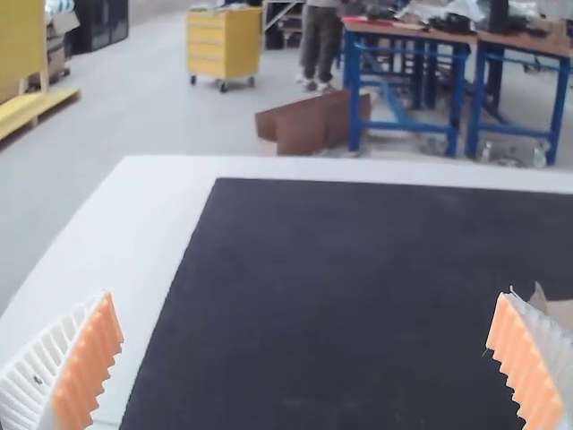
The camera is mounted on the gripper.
What's the z-distance of pixel (329, 204) from the camera, in m?

Around 0.90 metres

Range to pixel (555, 105), in m?

Around 3.19 metres

Camera distance of pixel (233, 224), in m?

Around 0.82 metres

Of pixel (429, 89) and pixel (345, 406), which is a longer way from the camera?

Pixel (429, 89)

